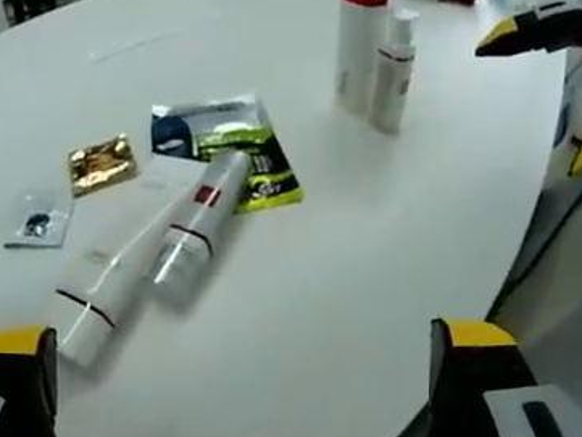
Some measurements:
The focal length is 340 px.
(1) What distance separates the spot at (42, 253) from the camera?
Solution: 8.5 in
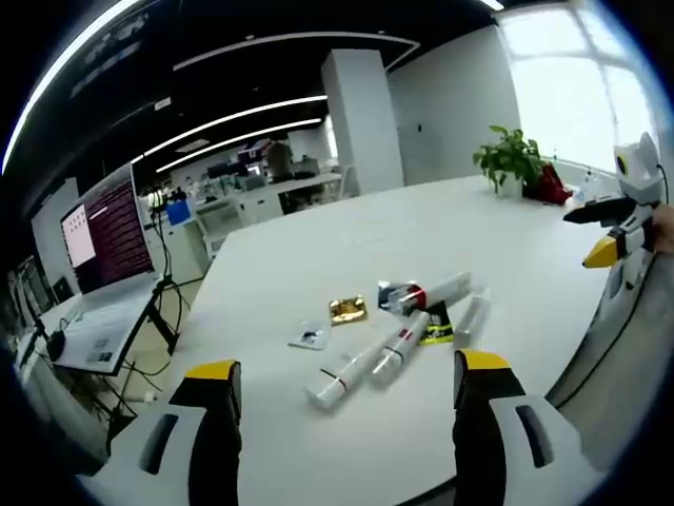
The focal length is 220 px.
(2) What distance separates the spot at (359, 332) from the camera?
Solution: 13.3 in
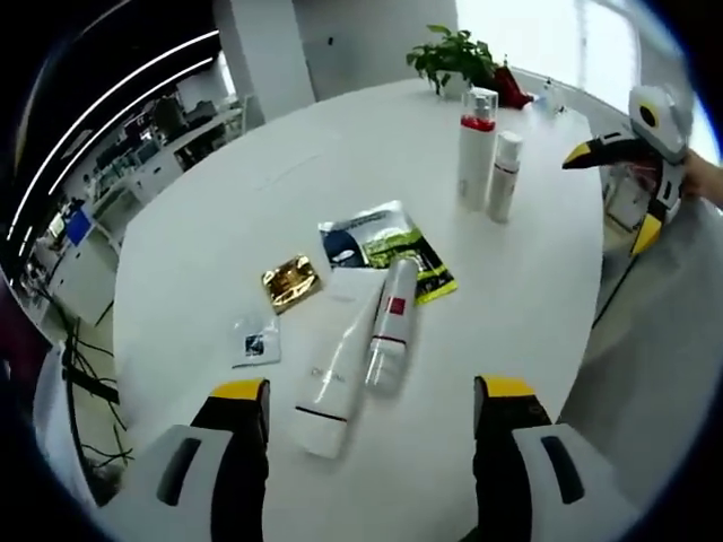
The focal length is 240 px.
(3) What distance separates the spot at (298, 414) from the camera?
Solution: 6.2 in
